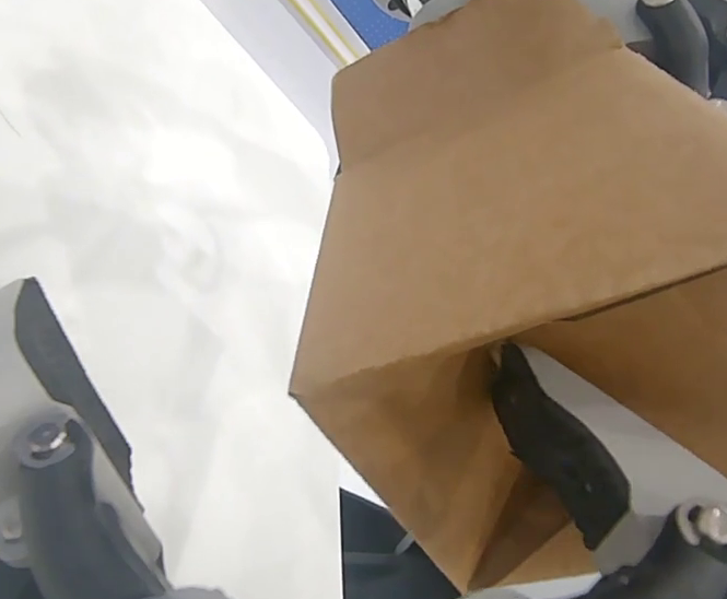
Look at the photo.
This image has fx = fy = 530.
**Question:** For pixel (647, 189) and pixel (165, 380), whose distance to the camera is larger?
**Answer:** pixel (165, 380)

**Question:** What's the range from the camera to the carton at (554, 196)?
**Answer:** 8.3 cm

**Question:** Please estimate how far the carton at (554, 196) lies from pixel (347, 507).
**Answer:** 76.9 cm

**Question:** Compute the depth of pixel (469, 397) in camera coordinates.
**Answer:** 10.9 cm

